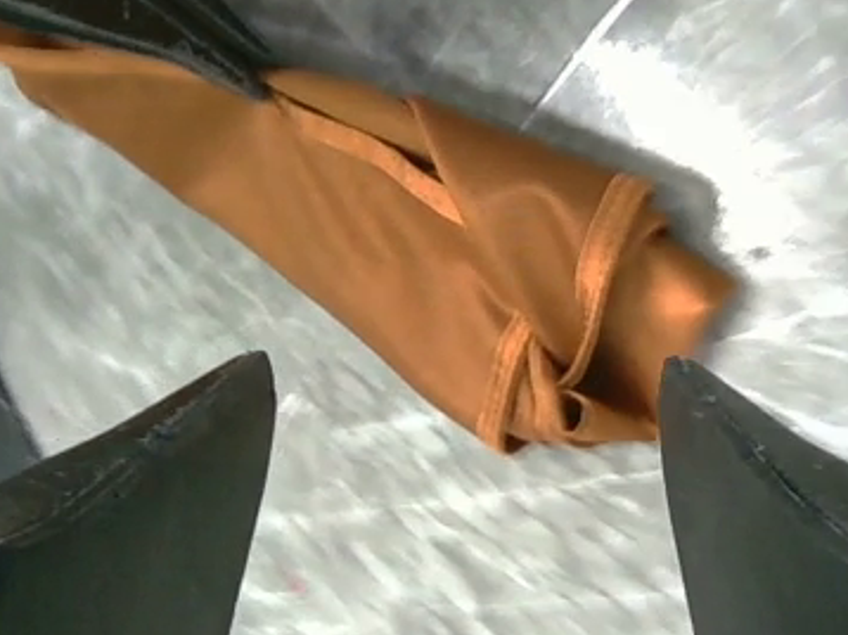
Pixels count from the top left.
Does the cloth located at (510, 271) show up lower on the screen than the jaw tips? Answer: No.
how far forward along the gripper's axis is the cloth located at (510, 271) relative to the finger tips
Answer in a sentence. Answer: In the pointing direction, the distance still to close between the jaws and the cloth located at (510, 271) is 71 mm.
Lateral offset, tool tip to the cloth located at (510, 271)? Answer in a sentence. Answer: Laterally, the cloth located at (510, 271) lies away from the gripper tips by 9 mm to the right.
